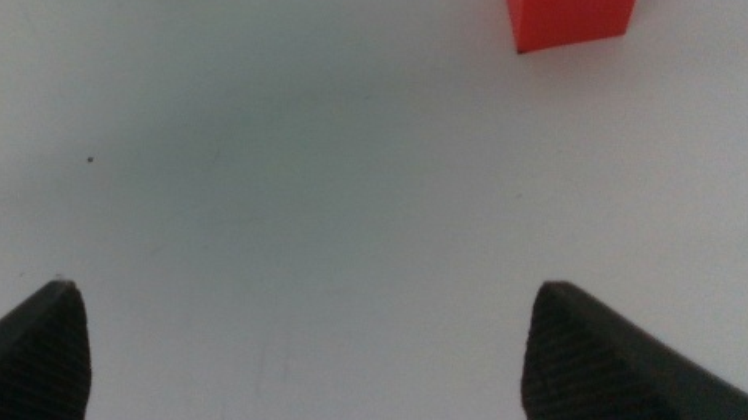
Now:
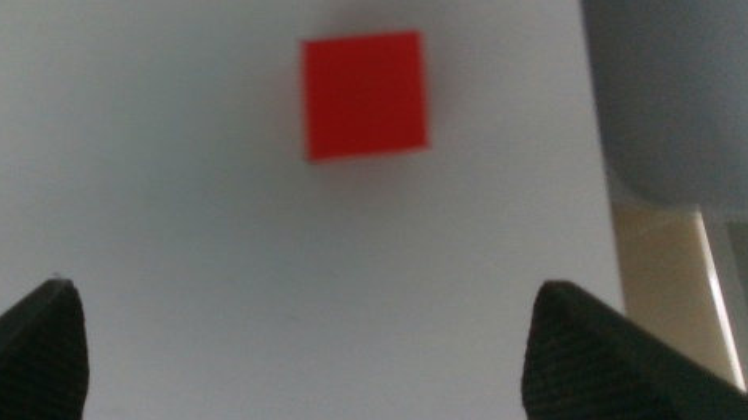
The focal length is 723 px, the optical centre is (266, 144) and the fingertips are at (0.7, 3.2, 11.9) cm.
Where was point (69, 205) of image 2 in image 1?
[292, 109]
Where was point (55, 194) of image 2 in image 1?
[279, 101]
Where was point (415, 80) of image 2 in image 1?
out of view
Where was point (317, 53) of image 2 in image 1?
out of view
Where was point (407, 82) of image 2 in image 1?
out of view
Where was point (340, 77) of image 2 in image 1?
out of view
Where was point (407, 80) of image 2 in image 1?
out of view
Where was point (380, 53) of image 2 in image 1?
out of view
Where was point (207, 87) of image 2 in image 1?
[417, 3]
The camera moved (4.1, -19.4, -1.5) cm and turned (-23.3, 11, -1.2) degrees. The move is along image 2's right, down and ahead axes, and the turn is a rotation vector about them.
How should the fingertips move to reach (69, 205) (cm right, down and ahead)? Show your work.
In image 1: (292, 109)
Lens distortion: small
Without the rotation = (292, 109) rotated by (23.3, -11, 1.2) degrees = (149, -214)
Shift in y = -214 − 205 = -419 px
Pixels from centre = -214 − 144 = -358 px
Depth = (focal length × move down − pixels from centre × move ahead) / shift = (723 × (-19.4) − (-358) × (-1.5)) / (-419) = (-14026.2 − 537) / (-419) = -14563.2 / (-419) = 34.8 cm
Right of the camera = (x − centre x) × depth / focal length = (69 − 266) × 34.8 / 723 = -9.5 cm
Down from the camera = (y − centre y) × depth / focal length = (205 − 144) × 34.8 / 723 = 2.9 cm
Offset = (right, down, depth) − fingertips = (-9.5, 2.9, 34.8) − (0.7, 3.2, 11.9) = (-10.2, -0.3, 22.9) cm
Between the fingers? no
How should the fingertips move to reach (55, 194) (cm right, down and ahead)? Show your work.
In image 1: (279, 101)
Lens distortion: small
Without the rotation = (279, 101) rotated by (23.3, -11, 1.2) degrees = (134, -225)
Shift in y = -225 − 194 = -419 px
Pixels from centre = -225 − 144 = -369 px
Depth = (focal length × move down − pixels from centre × move ahead) / shift = (723 × (-19.4) − (-369) × (-1.5)) / (-419) = (-14026.2 − 553.5) / (-419) = -14579.7 / (-419) = 34.8 cm
Right of the camera = (x − centre x) × depth / focal length = (55 − 266) × 34.8 / 723 = -10.2 cm
Down from the camera = (y − centre y) × depth / focal length = (194 − 144) × 34.8 / 723 = 2.4 cm
Offset = (right, down, depth) − fingertips = (-10.2, 2.4, 34.8) − (0.7, 3.2, 11.9) = (-10.9, -0.8, 22.9) cm
Between the fingers? no
